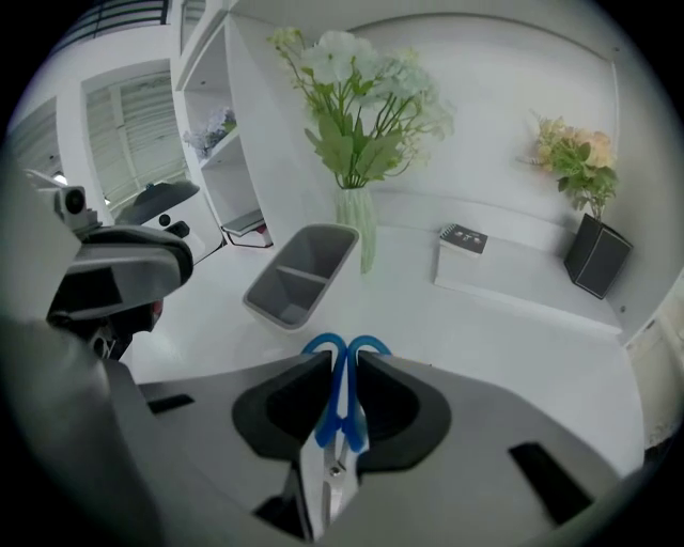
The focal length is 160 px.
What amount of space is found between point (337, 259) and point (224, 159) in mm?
419

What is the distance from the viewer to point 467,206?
0.931ft

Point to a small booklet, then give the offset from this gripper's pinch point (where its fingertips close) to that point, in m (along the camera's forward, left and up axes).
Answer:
[463,240], offset (0.152, -0.228, 0.112)

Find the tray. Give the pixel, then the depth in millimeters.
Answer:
[304,275], 164 millimeters

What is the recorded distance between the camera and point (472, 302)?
0.177 metres

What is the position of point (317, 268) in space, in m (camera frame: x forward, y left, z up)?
(0.229, 0.038, 0.006)

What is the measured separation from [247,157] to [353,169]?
0.190 m

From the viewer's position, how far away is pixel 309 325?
12.0cm

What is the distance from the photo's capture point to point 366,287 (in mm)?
230

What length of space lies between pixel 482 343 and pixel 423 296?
9.2cm

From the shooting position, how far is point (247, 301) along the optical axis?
0.474ft

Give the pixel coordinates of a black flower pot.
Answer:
(595,258)

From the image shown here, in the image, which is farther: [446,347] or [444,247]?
[444,247]

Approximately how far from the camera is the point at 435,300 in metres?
0.193

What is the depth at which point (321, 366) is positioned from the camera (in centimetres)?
9.3

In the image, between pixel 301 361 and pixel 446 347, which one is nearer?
pixel 301 361

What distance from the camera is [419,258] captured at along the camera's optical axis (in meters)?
0.269

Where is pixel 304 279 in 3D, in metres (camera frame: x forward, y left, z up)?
(0.163, 0.041, -0.007)

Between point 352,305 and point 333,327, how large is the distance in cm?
4.1

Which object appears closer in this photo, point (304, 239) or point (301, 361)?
point (301, 361)
